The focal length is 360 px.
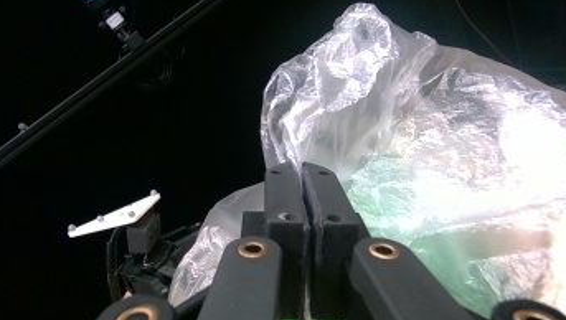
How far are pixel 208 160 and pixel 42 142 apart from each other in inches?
18.29

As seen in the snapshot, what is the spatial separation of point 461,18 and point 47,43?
1.369m

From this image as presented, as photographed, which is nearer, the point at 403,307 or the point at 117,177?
the point at 403,307

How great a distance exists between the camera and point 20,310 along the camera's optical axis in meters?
1.012

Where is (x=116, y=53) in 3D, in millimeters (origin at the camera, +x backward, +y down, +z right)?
(-925, -282, -443)

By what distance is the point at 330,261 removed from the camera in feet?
0.264

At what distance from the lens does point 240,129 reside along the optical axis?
1166mm

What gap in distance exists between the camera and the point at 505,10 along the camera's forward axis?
1.316 m

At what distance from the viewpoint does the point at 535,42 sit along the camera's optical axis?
1.379 m

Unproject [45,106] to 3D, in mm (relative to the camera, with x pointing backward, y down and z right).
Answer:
(-871, -137, -604)

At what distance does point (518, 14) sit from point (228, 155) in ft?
3.730

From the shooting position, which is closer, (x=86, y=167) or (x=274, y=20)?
(x=86, y=167)

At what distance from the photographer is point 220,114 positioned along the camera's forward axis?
1122 mm

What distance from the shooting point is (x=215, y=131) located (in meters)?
1.129

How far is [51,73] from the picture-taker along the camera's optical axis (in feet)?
2.832

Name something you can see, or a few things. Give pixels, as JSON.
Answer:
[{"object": "film", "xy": [349, 109]}]

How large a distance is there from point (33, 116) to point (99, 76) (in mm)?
194

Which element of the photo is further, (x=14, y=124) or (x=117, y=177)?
(x=117, y=177)
